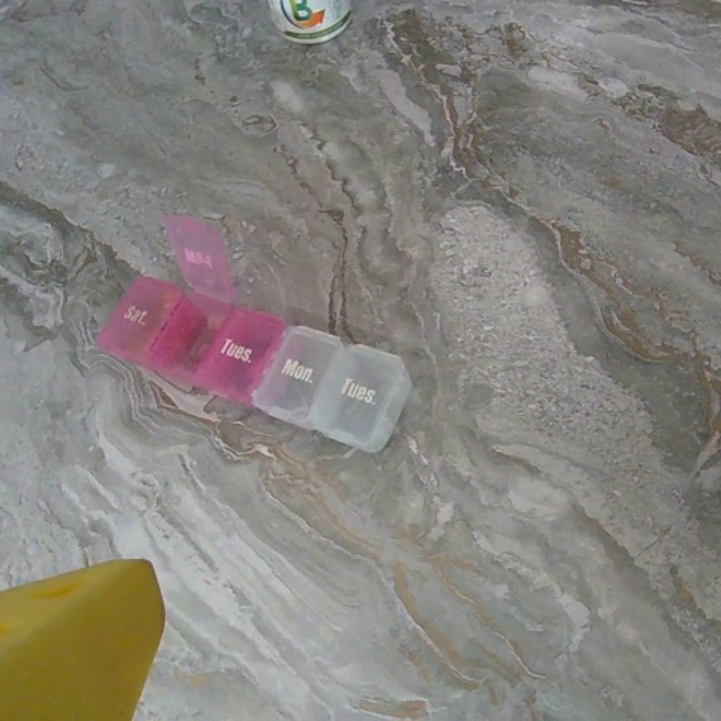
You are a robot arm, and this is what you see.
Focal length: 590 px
<question>Under 8 inches from my fingertips to the white bottle at pixel 307,21? Write 1 for yes and 0 for no.</question>
<answer>0</answer>
